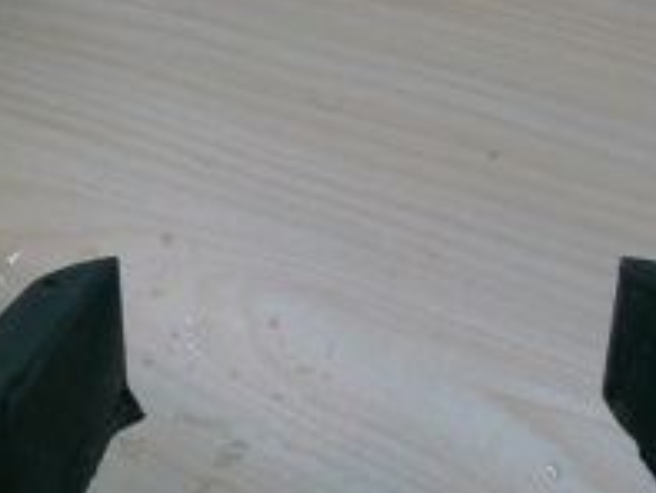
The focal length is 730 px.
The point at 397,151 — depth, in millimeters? 235 millimeters
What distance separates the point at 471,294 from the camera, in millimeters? 200 millimeters
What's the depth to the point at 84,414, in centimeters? 8.5 centimeters
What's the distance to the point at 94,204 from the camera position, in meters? 0.216 meters
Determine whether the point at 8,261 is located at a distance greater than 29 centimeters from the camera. Nope
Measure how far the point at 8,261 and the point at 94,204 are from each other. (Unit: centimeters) 3.0 centimeters
